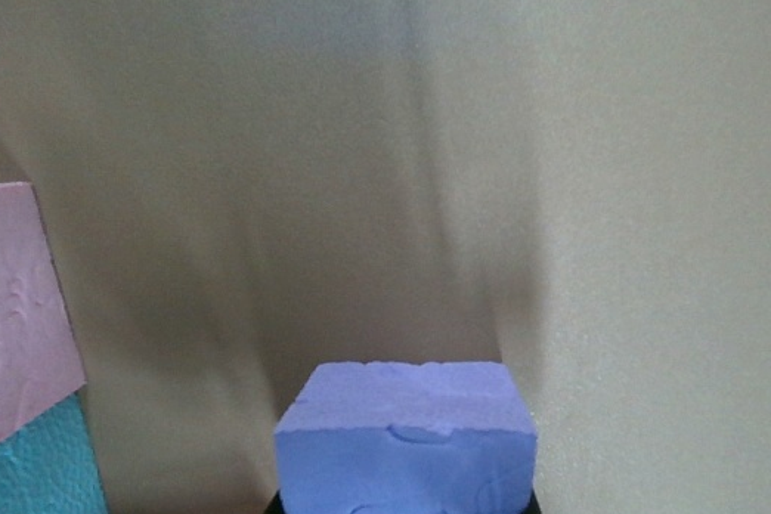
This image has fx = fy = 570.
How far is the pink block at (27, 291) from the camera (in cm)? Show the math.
Actual size ≈ 6.7 cm
Endpoints: (27, 183), (27, 421)
Size in the image = 421 - 183 = 238 px
Depth = focal length × actual size / size in the image = 570 × 6.7 / 238 = 16.0 cm
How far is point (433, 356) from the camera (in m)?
0.18
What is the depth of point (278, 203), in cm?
16.6
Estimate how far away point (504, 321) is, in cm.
17.7
